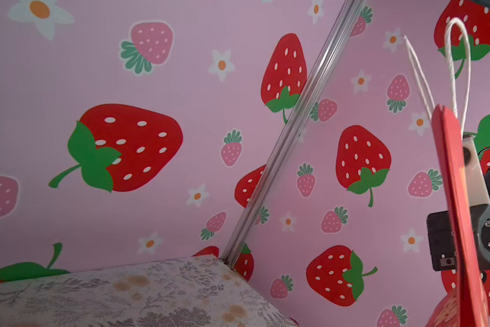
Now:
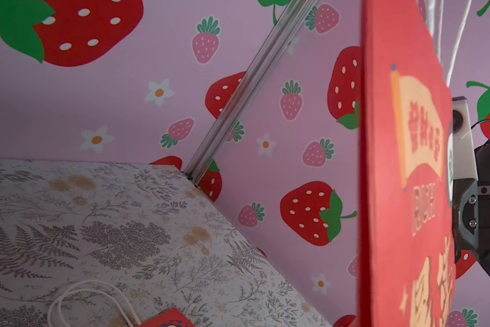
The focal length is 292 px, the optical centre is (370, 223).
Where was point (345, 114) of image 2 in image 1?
[353, 182]
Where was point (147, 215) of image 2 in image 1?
[191, 301]
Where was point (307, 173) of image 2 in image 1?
[326, 240]
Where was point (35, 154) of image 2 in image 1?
[104, 264]
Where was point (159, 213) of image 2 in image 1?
[201, 297]
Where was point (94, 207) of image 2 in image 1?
[148, 300]
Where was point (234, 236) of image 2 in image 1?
[267, 309]
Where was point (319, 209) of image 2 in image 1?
[341, 271]
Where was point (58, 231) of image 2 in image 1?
[120, 325]
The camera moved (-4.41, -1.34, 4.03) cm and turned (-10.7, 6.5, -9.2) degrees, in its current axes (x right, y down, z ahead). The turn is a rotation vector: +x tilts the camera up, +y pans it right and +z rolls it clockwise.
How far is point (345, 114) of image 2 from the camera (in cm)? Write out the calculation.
Match in image 1: (353, 182)
Lens distortion: small, but non-square pixels can throw off triangulation
Depth by eye ≈ 74.1 cm
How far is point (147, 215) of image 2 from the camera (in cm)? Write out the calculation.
Match in image 1: (191, 301)
Lens distortion: small, but non-square pixels can throw off triangulation
Depth by eye ≈ 59.6 cm
